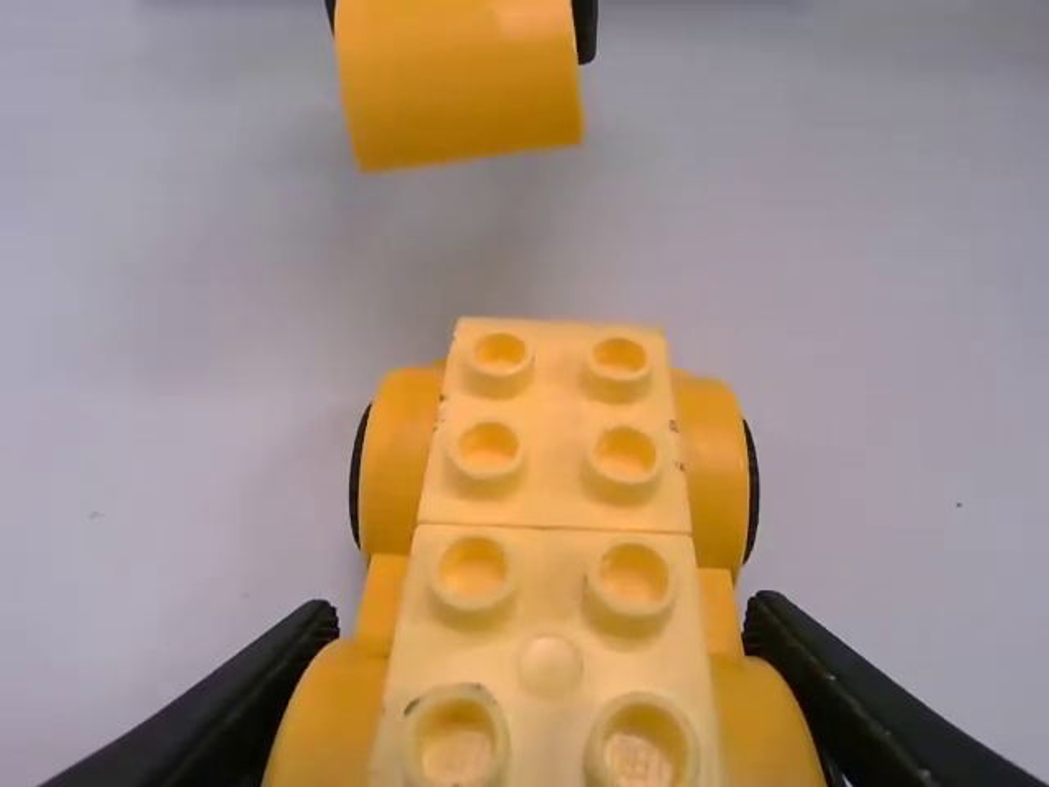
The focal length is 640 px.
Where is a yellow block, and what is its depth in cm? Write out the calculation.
Position in the image: (461, 77)
Opposite edges: (341, 86), (576, 62)
Apparent size = sqrt((576 - 341)**2 + (86 - 62)**2) = 236 px
Physical size ~ 3.2 cm
Depth = focal length * physical size / apparent size = 640 * 3.2 / 236 = 8.7 cm
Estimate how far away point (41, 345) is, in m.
0.15
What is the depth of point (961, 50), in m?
0.28
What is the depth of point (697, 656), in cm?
6.4
